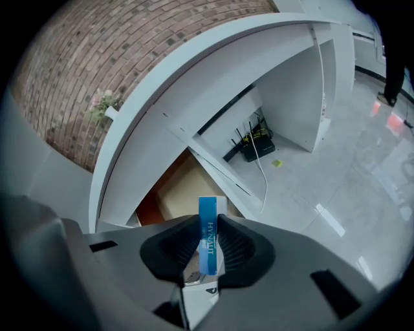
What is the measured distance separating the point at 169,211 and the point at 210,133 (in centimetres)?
56.1

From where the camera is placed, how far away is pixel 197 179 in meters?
0.33

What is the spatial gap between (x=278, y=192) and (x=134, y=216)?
83.3cm

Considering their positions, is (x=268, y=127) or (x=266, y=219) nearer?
(x=266, y=219)

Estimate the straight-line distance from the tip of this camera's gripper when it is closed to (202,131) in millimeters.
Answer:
646

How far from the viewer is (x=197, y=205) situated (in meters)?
0.31

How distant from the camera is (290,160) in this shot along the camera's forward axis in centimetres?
64.0

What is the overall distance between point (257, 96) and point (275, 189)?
0.72m

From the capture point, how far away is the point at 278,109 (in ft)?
1.84

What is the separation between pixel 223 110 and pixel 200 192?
59.9 centimetres

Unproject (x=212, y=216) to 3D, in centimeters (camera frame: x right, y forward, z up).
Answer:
(0.6, 10.6, -5.6)

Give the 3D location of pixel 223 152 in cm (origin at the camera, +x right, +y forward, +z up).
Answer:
(15.0, 91.9, 13.6)

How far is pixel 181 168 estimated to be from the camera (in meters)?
0.35

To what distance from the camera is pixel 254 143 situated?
0.86 metres

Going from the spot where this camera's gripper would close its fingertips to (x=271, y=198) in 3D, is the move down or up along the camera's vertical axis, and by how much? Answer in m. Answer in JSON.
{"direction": "down", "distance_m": 0.179}

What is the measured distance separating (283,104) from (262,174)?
0.54 meters

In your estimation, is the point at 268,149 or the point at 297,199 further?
the point at 268,149

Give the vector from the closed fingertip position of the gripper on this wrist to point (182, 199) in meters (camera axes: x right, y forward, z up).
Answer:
(-0.082, 0.232, -0.063)

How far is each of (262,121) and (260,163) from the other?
41.2 cm

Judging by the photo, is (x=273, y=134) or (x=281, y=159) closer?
(x=281, y=159)

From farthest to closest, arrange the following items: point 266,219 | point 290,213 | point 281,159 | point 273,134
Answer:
point 273,134 → point 281,159 → point 266,219 → point 290,213

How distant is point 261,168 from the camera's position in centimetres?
77.1

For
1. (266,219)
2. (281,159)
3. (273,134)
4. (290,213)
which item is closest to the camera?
(290,213)

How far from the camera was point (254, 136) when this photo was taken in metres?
0.89

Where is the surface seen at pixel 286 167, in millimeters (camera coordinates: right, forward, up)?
(612, 641, -4)

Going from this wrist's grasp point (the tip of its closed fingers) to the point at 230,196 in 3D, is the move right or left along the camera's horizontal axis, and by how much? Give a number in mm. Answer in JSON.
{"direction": "right", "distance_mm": 49}

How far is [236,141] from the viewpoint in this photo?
2.947ft
